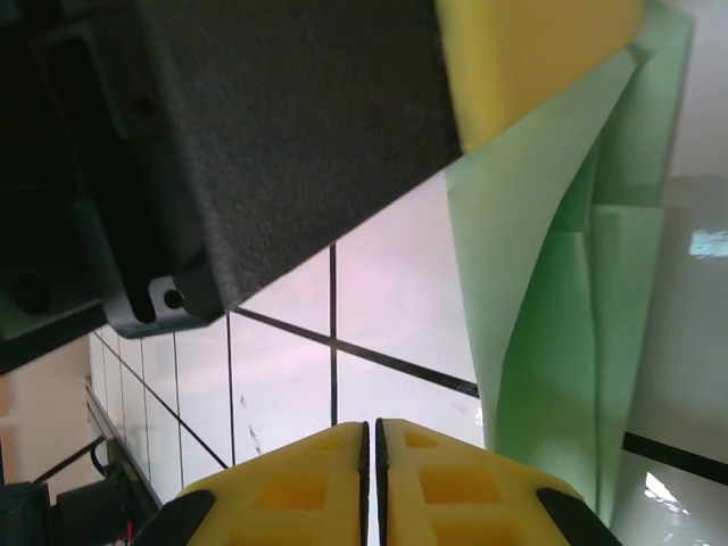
Operator: closer one? the spot at (440, 437) / the spot at (237, 441)
Robot: Of the spot at (440, 437) and the spot at (237, 441), the lower depth value goes to the spot at (440, 437).
Operator: The spot at (222, 345) nearer to the lens than the spot at (613, 220)?
Robot: no
Operator: Verify: the spot at (361, 241) has smaller depth from the camera than the spot at (579, 237).
Robot: no
